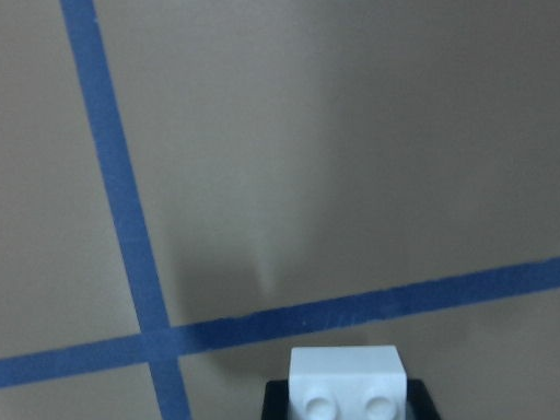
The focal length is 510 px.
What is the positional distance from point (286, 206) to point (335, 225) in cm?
1.7

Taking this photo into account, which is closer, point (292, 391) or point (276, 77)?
point (276, 77)

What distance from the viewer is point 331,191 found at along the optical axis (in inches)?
6.24

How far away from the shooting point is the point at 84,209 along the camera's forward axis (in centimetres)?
16.6

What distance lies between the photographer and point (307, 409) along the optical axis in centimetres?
17.7

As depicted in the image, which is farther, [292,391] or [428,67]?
[292,391]

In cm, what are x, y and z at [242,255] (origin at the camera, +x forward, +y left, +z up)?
(16.3, 1.2, -1.5)

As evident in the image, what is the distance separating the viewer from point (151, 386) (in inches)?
6.73

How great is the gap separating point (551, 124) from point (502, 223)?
0.033m

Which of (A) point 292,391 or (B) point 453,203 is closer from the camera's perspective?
(B) point 453,203

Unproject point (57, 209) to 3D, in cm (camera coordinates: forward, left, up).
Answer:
(16.7, 7.1, 0.0)

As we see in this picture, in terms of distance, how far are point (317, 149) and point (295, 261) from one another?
36mm

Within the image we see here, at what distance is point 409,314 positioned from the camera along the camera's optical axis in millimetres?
161

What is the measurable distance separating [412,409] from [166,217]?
9.4 cm

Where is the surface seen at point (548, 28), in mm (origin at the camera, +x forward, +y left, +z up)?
(149, -80, 54)

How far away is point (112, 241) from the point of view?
0.166 m

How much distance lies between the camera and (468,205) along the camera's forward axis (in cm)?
15.5

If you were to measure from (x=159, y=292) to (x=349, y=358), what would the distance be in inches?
2.87

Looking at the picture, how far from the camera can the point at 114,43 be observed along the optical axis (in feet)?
0.524

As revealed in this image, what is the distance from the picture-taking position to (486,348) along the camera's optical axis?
0.525 feet

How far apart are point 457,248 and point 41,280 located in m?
0.135
